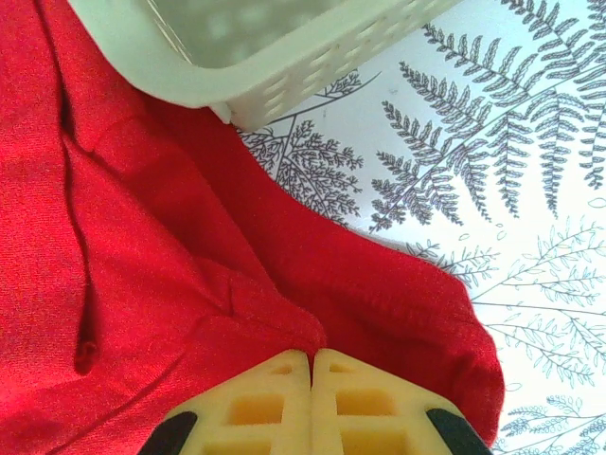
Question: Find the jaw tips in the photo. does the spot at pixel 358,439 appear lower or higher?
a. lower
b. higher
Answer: a.

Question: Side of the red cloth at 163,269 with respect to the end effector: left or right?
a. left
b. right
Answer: a.

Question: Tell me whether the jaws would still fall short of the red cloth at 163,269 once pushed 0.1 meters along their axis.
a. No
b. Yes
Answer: a.

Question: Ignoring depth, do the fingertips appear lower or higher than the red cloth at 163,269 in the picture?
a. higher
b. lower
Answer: b.

